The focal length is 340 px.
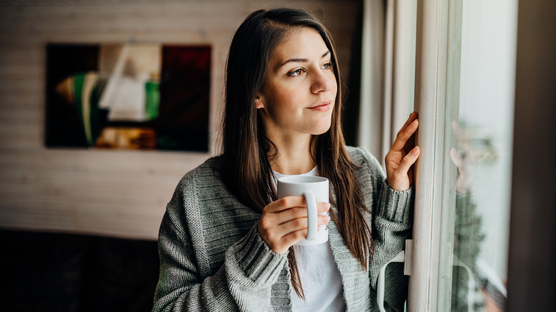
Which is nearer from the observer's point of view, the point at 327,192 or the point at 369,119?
the point at 327,192

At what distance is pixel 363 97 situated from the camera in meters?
1.93

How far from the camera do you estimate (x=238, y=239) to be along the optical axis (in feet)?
2.91

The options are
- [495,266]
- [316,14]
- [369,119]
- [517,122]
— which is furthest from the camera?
[316,14]

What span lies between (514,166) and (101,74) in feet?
11.0

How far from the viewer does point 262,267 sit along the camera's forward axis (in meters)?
0.72

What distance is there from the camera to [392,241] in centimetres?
85

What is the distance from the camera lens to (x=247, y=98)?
3.05 feet

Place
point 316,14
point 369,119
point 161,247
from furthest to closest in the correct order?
point 316,14, point 369,119, point 161,247

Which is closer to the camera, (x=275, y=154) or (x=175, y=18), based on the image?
(x=275, y=154)

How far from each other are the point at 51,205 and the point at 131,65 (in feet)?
5.25

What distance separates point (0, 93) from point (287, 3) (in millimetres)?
2924

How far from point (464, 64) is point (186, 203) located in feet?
2.34

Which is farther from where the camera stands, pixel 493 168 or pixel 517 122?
pixel 493 168

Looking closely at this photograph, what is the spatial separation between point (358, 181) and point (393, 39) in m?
1.16

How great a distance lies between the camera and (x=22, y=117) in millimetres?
3263

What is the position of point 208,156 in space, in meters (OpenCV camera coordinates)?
(-0.61, 0.00, 2.96)

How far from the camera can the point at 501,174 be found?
1.58 feet

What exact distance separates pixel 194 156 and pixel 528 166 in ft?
9.41

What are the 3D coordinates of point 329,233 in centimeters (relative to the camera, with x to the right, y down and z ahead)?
(13, 20, 88)

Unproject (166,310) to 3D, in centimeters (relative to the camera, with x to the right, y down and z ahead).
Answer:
(-27, 37, 82)

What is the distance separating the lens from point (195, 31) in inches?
117

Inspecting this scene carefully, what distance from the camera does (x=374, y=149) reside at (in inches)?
78.9
